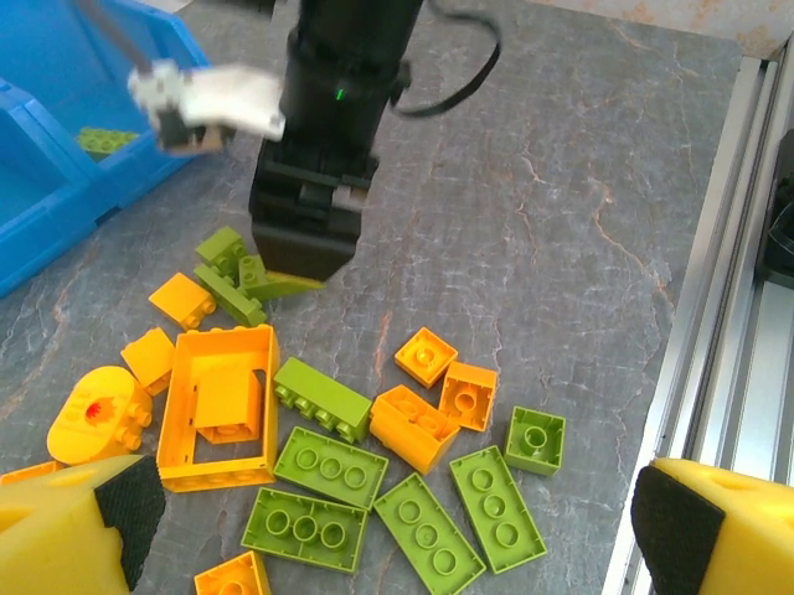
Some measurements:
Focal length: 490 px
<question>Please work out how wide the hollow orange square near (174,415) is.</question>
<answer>~6.9 cm</answer>
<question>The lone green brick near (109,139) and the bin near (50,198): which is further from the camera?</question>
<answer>The lone green brick</answer>
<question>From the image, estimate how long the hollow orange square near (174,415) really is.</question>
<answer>~10.2 cm</answer>
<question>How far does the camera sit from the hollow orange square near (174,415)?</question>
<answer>~30.2 cm</answer>
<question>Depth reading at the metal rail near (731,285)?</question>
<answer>~37.7 cm</answer>
